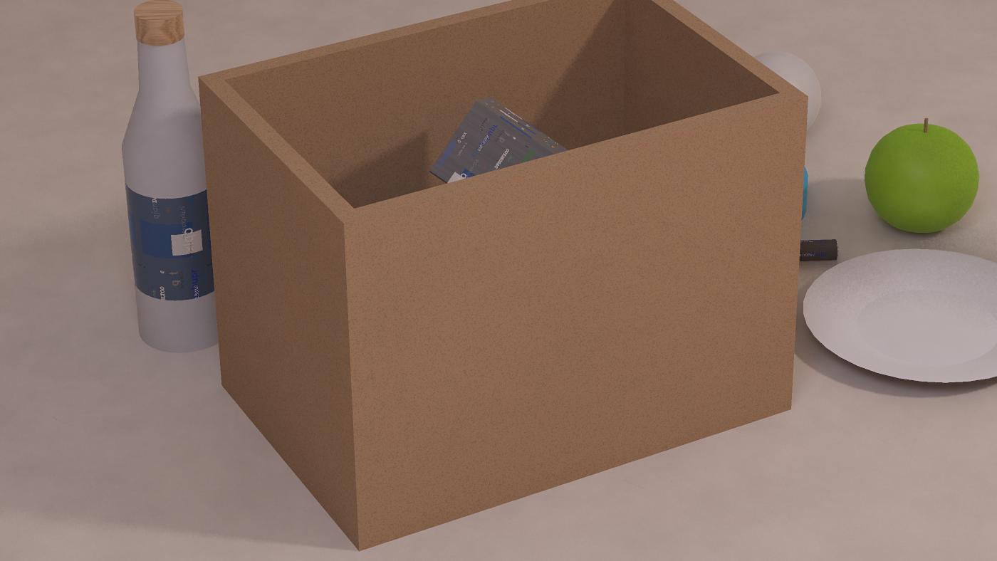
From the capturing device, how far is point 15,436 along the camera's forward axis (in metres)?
1.673

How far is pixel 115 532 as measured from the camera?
158.7cm

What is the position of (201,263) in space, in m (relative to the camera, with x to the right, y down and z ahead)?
(-0.190, -0.011, 1.724)

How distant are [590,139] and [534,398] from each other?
24.3cm

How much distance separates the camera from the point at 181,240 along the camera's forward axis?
5.610ft

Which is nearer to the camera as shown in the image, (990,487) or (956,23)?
(990,487)

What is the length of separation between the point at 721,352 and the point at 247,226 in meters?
0.296

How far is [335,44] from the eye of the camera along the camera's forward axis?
1.640 meters

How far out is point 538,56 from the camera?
5.598 ft

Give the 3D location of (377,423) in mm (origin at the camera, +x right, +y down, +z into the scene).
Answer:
(-69, 81, 1531)

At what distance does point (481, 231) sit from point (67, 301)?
1.365 ft

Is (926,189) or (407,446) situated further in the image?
(926,189)

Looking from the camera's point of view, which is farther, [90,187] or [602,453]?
[90,187]

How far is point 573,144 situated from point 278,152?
0.288m

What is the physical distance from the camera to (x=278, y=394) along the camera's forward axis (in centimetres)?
162.5

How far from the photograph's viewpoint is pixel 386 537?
5.164 ft

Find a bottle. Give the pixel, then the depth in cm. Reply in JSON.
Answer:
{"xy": [168, 191], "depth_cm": 169.0}

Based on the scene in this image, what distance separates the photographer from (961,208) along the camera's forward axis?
6.054 ft
